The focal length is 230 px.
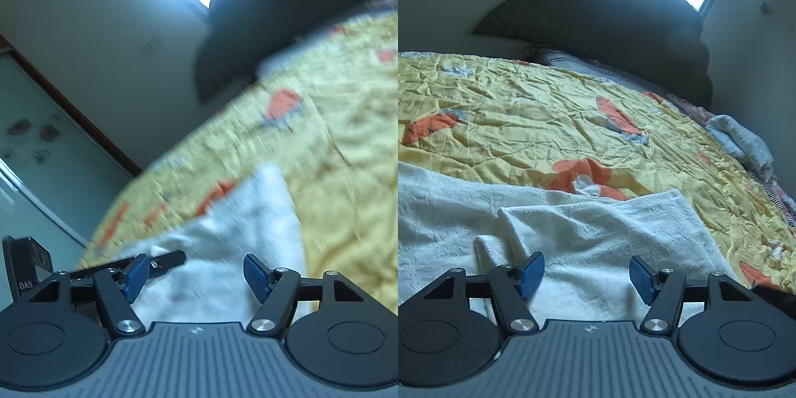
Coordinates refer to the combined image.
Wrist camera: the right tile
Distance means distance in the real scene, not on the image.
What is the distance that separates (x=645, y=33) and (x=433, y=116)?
4.771 feet

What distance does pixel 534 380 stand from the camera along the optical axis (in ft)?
0.129

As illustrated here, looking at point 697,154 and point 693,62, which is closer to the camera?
point 697,154

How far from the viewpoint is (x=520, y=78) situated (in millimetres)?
406

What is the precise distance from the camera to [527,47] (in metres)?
0.978

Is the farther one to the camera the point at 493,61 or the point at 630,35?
the point at 630,35

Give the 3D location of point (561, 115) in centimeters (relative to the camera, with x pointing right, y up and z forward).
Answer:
(-5.3, 12.8, 33.1)

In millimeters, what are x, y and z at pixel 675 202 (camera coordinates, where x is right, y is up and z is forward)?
(80, -4, 225)

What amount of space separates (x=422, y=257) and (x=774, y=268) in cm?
47.5

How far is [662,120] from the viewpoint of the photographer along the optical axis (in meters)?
0.585

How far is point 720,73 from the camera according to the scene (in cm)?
165.2

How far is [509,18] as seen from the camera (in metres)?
0.833

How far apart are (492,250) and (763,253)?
1.338 feet

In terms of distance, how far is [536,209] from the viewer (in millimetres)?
147

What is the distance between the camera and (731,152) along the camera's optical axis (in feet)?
2.725

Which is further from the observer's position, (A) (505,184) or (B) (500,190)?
(A) (505,184)

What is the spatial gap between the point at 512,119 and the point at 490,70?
0.737ft

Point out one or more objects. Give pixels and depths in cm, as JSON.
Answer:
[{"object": "dark padded headboard", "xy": [608, 37], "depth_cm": 111.7}, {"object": "white textured pants", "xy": [439, 220], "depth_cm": 12.1}, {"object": "yellow flowered bedspread", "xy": [531, 116], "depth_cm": 29.2}]
